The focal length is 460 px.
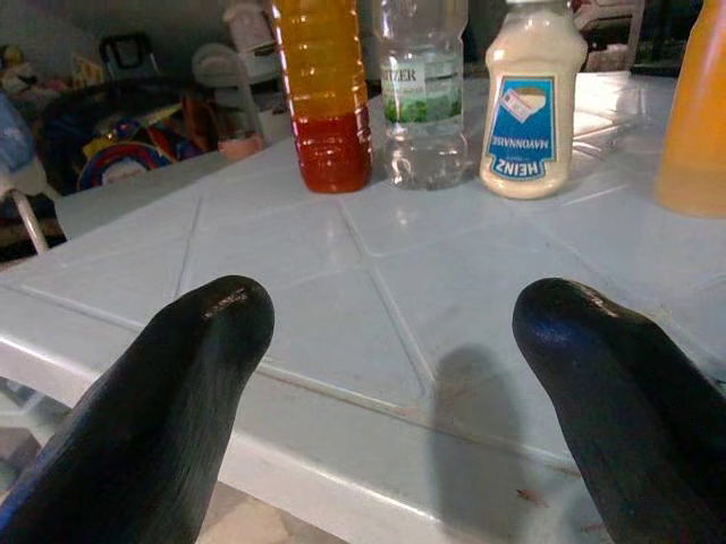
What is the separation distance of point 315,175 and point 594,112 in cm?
32.9

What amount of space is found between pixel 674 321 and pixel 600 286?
0.119ft

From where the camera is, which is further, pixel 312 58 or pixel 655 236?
pixel 312 58

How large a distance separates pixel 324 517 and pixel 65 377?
6.08 inches

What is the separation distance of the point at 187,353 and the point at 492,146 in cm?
29.1

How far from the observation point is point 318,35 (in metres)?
0.328

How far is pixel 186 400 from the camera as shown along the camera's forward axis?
0.066m

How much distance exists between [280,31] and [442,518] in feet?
1.056

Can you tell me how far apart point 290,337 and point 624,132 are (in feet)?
1.265

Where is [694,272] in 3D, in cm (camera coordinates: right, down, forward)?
(16.4, 0.1, 23.1)

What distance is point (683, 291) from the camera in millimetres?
218

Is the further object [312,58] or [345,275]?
[312,58]

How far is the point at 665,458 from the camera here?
0.197 ft

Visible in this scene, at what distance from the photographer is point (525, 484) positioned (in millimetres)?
146

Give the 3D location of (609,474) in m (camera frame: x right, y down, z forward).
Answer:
(0.038, 0.032, 0.072)

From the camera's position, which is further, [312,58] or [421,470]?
[312,58]

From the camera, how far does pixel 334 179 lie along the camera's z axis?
0.372 metres

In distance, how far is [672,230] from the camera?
26.9 cm

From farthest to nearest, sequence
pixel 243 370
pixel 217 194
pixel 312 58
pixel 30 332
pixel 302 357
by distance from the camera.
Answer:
pixel 217 194 > pixel 312 58 > pixel 30 332 > pixel 302 357 > pixel 243 370

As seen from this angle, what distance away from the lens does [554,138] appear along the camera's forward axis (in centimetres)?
30.1

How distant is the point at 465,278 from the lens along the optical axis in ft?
0.817

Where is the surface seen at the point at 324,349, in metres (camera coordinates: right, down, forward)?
(-0.019, 0.036, 0.211)

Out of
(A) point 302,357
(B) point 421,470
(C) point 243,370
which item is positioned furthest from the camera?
(A) point 302,357
